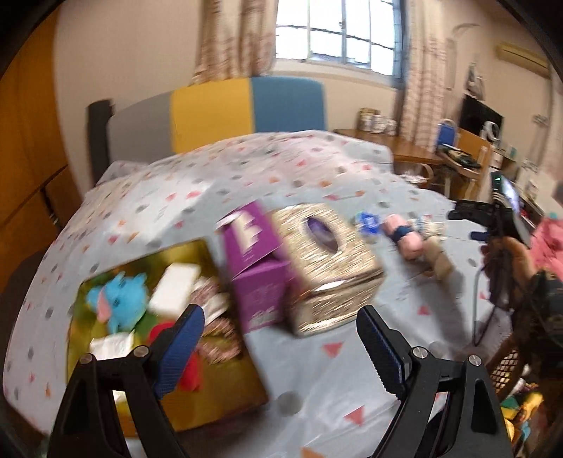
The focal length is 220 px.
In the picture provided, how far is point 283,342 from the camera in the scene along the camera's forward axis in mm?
271

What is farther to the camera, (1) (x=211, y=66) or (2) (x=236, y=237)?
(1) (x=211, y=66)

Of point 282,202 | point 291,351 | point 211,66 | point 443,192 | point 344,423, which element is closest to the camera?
point 344,423

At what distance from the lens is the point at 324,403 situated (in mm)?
204

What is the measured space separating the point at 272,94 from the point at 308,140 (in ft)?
1.134

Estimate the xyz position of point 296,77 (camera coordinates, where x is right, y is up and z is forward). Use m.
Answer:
(0.087, 0.871, 0.865)

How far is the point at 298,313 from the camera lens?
0.801 ft

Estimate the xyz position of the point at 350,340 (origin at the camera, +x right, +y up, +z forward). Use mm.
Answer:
(99, -132, 270)

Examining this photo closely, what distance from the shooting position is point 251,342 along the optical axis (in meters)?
0.270

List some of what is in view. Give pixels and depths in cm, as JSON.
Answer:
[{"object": "purple box", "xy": [253, 275], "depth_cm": 21.4}, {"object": "gold tray", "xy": [218, 387], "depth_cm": 21.7}, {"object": "turquoise plush", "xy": [122, 299], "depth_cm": 24.3}, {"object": "glittery gold tissue box", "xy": [334, 267], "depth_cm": 24.1}]

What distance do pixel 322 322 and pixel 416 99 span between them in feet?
5.388

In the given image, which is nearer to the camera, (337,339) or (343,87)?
(337,339)

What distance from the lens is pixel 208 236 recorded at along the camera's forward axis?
1.447 ft

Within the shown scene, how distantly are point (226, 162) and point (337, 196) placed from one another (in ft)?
1.590

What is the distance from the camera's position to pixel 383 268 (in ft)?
0.815

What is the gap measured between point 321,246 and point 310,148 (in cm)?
57.2

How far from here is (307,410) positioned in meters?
0.198

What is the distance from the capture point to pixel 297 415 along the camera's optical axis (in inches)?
7.62
